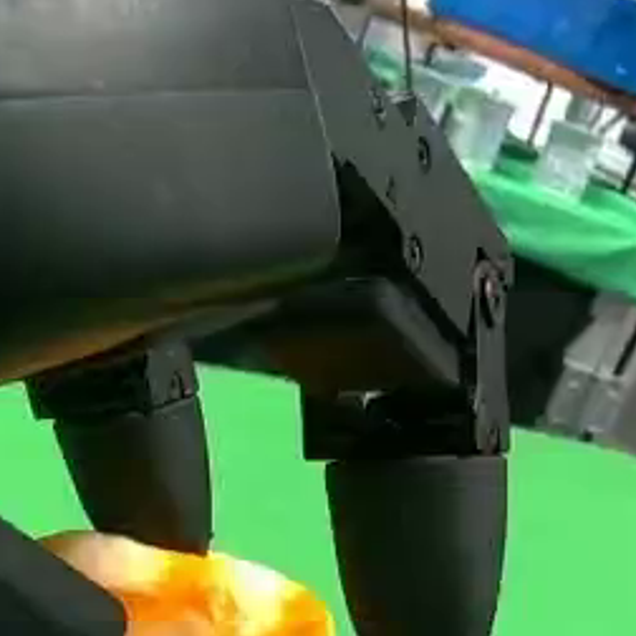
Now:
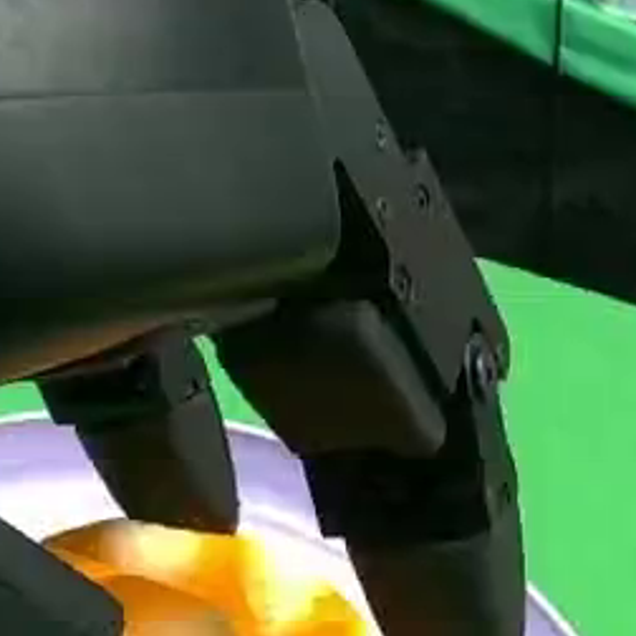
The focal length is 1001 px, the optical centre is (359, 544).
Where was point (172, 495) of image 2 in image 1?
moved
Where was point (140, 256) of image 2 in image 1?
on the gripper
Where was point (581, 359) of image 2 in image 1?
hidden
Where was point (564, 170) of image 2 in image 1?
hidden
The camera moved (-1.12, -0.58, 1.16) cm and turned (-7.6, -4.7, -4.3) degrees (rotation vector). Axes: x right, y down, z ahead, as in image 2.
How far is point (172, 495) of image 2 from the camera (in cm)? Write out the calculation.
Match in image 1: it moved, so can't triangulate
Estimated depth ≈ 16.7 cm
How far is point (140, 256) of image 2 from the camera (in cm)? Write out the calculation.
Match in image 1: it moves with the camera, so can't triangulate
Estimated depth ≈ 7.1 cm
